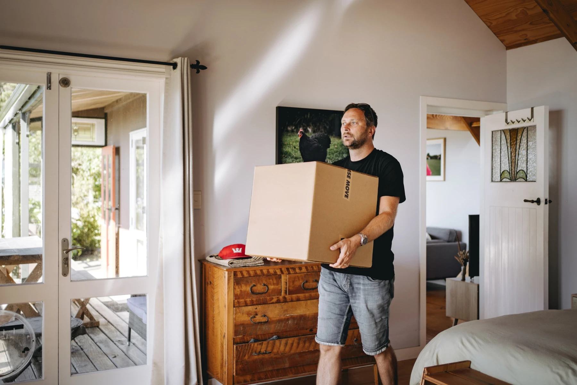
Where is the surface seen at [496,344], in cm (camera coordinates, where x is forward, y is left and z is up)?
(186, -80, -59)

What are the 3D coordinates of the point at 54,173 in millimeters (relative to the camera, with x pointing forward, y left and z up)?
(2730, 1326, 108)

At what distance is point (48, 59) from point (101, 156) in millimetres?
600

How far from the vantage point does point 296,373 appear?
283 cm

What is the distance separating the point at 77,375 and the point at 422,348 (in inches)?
97.8

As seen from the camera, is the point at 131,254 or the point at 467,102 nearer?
the point at 131,254

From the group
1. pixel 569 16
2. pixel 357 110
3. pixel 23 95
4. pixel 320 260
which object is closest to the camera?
pixel 320 260

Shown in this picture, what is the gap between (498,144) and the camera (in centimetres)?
408

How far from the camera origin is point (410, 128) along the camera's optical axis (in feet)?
12.3

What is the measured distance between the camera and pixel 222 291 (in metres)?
2.69

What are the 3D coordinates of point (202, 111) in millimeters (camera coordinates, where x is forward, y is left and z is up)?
(3041, 542, 514)

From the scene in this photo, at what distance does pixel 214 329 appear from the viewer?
2.82 metres

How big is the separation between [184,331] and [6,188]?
1.28 m

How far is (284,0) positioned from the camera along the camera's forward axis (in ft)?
10.8

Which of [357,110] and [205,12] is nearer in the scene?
[357,110]

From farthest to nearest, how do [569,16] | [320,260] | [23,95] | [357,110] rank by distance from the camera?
[569,16], [23,95], [357,110], [320,260]

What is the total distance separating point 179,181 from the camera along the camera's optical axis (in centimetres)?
283

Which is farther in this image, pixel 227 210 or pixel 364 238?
pixel 227 210

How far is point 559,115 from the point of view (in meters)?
3.93

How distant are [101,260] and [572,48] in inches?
152

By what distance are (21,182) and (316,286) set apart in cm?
178

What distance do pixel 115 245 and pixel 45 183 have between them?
1.73ft

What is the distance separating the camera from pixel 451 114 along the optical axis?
13.5 ft
